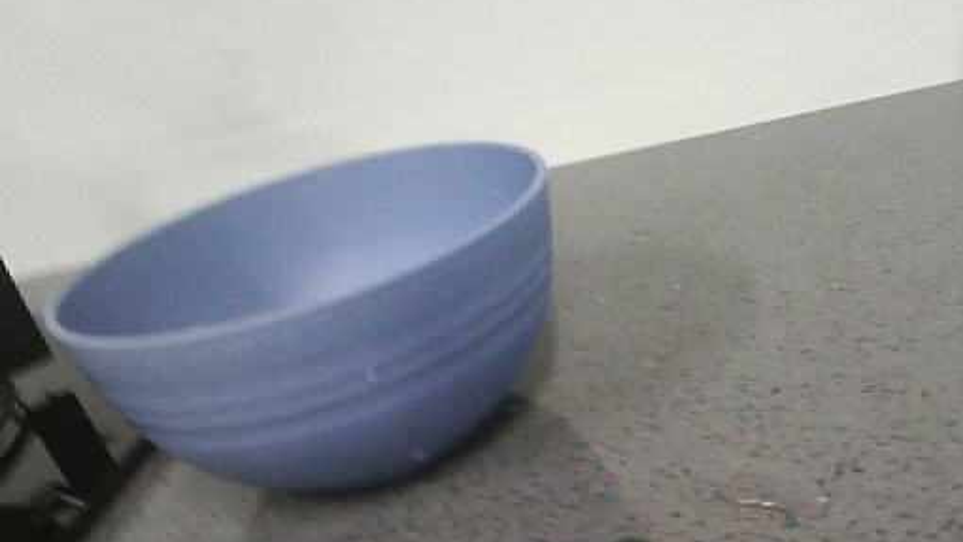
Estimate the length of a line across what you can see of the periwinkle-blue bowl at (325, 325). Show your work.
Physical size ≈ 12.0 cm
Edges: (107, 395), (550, 269)
Size in pixels = √((550 − 107)² + (395 − 269)²) = 461 px
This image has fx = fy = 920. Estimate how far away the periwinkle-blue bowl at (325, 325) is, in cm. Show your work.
Depth = focal length × physical size ÷ size in pixels = 920 × 12.0 ÷ 461 = 23.9 cm
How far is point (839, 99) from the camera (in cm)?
55.2
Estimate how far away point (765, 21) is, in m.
0.530
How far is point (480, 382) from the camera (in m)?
0.255
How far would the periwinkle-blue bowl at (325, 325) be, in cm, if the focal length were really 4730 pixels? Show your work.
Depth = focal length × physical size ÷ size in pixels = 4730 × 12.0 ÷ 461 = 123.1 cm
